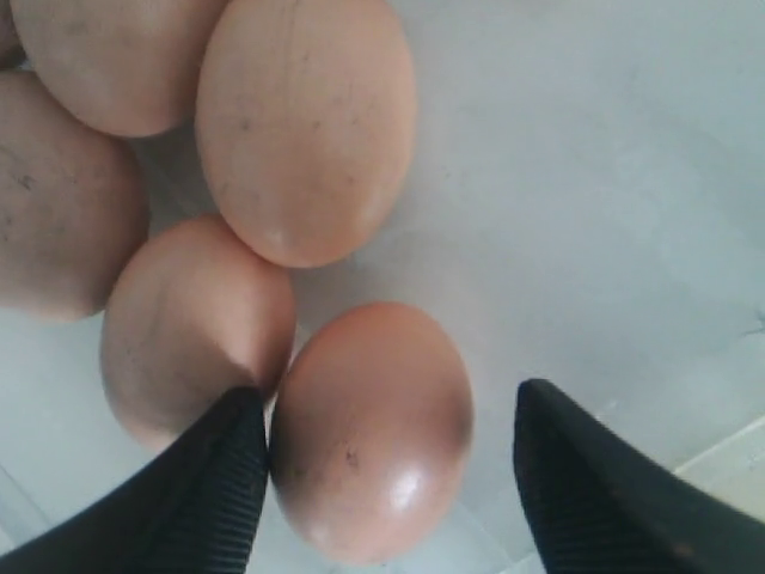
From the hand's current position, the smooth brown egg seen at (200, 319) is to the left.
